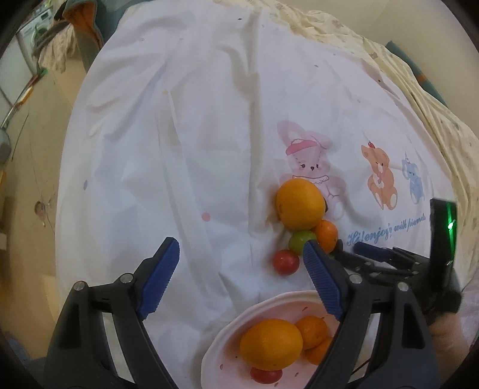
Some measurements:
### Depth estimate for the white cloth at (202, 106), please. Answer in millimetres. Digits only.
228

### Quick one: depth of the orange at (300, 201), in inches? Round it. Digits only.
7

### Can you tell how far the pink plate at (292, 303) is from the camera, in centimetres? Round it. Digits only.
17

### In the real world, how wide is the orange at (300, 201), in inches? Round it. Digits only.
2

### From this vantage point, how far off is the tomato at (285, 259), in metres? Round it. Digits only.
0.18

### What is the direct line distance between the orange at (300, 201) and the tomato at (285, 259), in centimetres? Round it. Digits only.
6

